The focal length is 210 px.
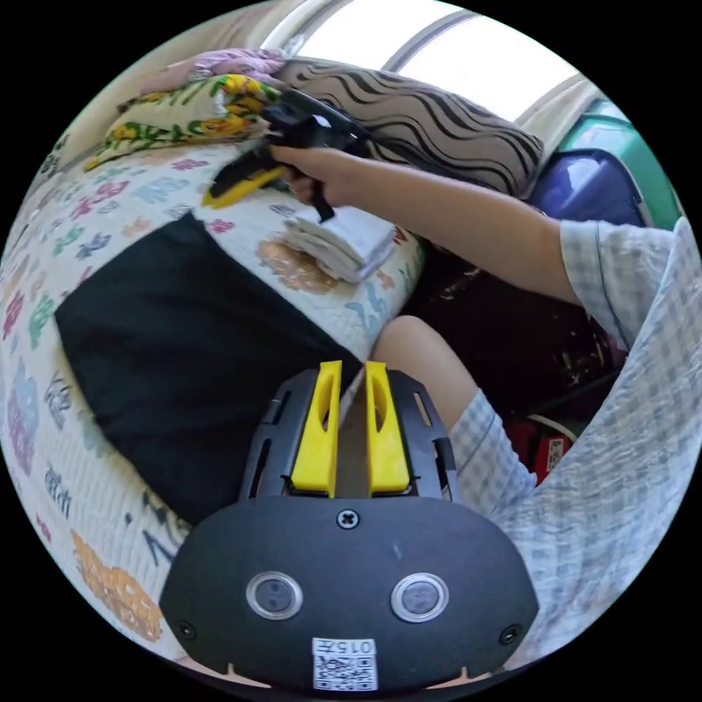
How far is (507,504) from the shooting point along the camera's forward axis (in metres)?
0.235

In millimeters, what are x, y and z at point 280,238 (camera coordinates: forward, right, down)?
(456, -189, -312)

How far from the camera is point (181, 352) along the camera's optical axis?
24.4 cm

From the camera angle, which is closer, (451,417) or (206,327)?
(206,327)

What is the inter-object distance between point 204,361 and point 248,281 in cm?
17.4

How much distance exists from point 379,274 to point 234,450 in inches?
21.99

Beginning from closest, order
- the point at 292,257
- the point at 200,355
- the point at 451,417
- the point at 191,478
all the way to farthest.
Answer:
the point at 191,478 → the point at 200,355 → the point at 451,417 → the point at 292,257

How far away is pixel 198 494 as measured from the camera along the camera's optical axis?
7.59 inches

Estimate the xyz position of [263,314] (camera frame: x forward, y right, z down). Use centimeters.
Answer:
(33.6, -15.9, -7.9)

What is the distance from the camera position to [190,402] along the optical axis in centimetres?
23.0

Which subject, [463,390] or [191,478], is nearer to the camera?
[191,478]

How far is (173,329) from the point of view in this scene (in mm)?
246

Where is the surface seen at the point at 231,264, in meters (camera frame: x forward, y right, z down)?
(0.336, -0.240, -0.186)

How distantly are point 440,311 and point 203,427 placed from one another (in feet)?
2.483

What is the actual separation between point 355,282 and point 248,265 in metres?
0.258

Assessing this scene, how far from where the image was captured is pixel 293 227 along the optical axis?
44.2 centimetres

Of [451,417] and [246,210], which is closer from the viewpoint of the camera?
[451,417]

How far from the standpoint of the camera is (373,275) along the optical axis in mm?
559

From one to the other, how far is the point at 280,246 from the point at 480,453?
60.8 cm

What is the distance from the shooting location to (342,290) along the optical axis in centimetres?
47.4

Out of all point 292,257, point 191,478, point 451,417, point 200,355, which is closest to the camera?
point 191,478

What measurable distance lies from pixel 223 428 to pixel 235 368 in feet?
0.293

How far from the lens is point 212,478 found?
0.212 m
